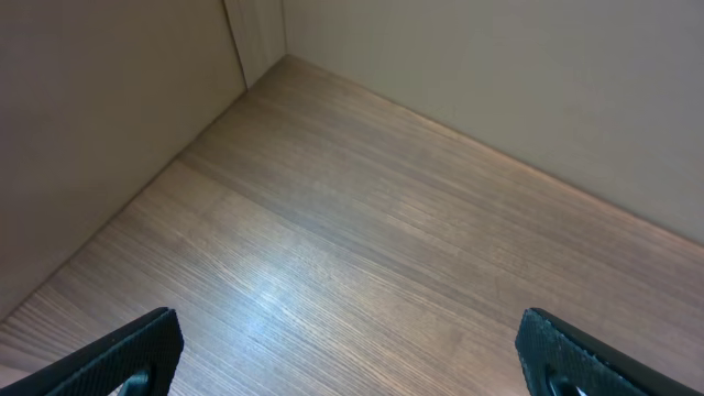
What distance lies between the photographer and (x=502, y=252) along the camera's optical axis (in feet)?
1.569

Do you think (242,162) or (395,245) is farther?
(242,162)

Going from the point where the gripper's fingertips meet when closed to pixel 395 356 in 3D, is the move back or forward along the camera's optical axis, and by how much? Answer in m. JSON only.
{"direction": "forward", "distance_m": 0.316}

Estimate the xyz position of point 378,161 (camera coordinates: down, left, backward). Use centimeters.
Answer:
(-5.8, -3.9, -54.8)

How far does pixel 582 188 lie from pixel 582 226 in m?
0.065

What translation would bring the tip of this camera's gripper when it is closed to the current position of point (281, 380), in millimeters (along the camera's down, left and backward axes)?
(168, 80, -301)

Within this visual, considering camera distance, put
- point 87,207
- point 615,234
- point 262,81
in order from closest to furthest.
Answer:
1. point 87,207
2. point 615,234
3. point 262,81

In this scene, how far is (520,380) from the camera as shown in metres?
0.402

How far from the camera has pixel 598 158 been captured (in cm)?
48.1

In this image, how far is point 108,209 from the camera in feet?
1.559

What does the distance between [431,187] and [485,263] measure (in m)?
0.131

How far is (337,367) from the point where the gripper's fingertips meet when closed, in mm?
347

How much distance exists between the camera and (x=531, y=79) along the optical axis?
0.450m

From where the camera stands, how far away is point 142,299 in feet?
1.428

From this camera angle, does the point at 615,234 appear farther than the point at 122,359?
Yes

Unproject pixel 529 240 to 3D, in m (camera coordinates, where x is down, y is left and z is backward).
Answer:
(0.057, -0.242, -0.488)

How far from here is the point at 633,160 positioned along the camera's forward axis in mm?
455

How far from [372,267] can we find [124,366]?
1.318 feet

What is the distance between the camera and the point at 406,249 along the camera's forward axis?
1.568ft

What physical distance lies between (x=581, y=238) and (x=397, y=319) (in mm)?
284

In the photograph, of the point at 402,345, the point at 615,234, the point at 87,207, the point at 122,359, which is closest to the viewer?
the point at 122,359

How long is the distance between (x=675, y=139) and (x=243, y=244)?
53.8 cm

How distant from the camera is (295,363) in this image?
1.328 ft

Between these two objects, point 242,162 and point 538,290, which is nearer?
point 538,290

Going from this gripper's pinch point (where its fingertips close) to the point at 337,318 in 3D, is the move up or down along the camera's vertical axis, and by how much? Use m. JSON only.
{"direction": "down", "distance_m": 0.111}

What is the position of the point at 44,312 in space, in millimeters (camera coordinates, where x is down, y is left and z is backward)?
(137, 370, -423)

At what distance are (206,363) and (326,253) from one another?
7.38 inches
